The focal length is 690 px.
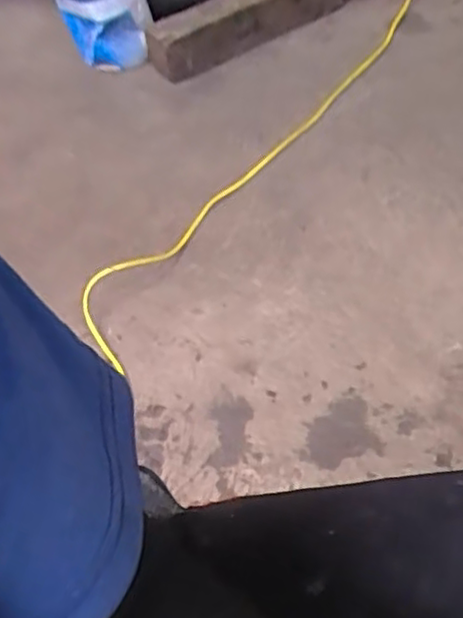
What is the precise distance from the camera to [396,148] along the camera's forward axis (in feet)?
4.20

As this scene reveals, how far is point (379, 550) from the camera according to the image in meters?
0.32

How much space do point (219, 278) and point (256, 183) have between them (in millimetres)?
213

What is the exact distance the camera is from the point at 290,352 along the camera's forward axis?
0.99 meters

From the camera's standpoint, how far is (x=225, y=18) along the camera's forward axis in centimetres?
149.1

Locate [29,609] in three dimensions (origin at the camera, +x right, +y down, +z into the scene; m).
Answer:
(-0.060, 0.090, 0.204)

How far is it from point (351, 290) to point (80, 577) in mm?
884

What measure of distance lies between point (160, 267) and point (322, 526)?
84.1 centimetres

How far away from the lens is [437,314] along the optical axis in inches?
38.46

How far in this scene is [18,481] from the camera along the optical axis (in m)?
0.20

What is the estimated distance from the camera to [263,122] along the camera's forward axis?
1.46m

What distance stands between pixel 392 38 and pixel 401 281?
68.2 centimetres

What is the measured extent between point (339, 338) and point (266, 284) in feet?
0.52

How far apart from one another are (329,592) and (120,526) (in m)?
0.14

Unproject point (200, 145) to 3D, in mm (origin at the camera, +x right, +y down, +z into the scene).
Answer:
(-42, -267, 1293)

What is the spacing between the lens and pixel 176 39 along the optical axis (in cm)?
152.6

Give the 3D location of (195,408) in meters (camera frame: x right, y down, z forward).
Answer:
(-0.045, 0.139, 0.947)

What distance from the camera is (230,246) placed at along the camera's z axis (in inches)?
46.04
